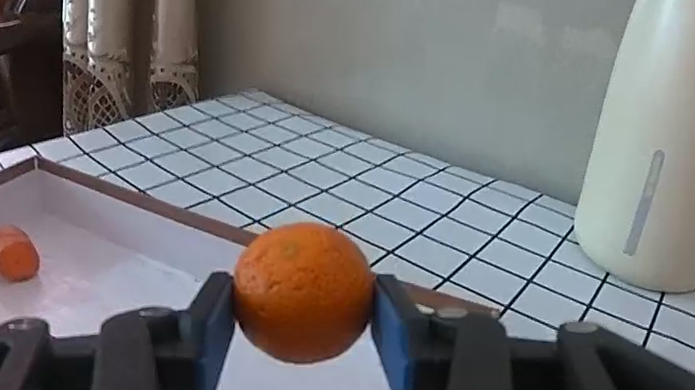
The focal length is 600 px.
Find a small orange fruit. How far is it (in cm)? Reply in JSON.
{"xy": [303, 282], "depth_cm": 12.6}
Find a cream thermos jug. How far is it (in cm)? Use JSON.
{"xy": [689, 92], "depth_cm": 33.3}
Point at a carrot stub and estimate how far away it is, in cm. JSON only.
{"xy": [14, 254], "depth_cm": 33.3}
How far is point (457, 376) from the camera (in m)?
0.075
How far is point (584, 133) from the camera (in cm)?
49.7
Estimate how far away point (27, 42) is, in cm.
78.4
